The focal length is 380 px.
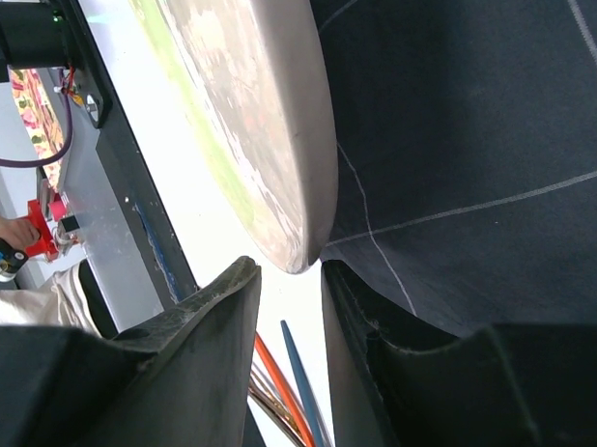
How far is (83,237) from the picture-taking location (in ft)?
2.551

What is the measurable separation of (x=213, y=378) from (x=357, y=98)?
0.408 feet

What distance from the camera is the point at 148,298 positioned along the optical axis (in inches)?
20.74

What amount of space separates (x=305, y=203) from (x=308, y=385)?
7.85 inches

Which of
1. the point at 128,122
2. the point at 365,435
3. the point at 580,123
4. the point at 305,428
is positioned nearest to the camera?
the point at 365,435

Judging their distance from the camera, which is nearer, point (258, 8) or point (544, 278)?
point (258, 8)

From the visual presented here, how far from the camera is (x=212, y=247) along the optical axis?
1.043 ft

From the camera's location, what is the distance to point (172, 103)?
28.6 centimetres

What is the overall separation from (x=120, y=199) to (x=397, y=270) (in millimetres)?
407

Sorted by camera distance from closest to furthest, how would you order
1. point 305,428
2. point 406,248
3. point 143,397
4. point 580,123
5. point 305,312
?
1. point 143,397
2. point 580,123
3. point 406,248
4. point 305,312
5. point 305,428

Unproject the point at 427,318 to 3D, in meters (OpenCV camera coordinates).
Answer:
(0.056, 0.041, 0.166)

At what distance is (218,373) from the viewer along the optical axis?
0.243 ft

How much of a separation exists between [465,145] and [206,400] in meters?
0.111

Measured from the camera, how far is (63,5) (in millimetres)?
375

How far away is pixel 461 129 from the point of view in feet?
0.417

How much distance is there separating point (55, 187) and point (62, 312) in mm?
466

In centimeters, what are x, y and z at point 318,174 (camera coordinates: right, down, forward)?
(0.5, -1.3, 10.3)

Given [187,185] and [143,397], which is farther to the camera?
[187,185]

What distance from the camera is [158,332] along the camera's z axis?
0.239ft

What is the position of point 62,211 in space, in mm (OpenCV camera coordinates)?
(-532, -26, 843)

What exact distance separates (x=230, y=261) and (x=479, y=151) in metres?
0.216

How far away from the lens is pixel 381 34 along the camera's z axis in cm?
13.8
